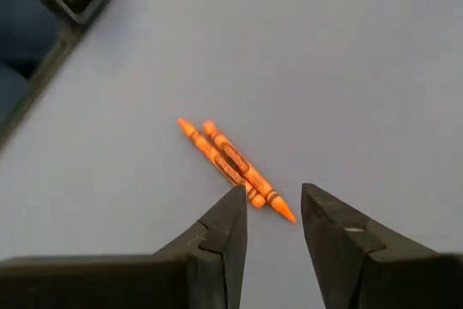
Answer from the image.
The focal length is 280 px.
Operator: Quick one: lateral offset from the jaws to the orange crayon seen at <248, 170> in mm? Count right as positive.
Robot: -9
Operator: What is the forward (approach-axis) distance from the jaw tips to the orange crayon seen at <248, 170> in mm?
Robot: 82
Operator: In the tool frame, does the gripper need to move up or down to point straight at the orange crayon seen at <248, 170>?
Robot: down
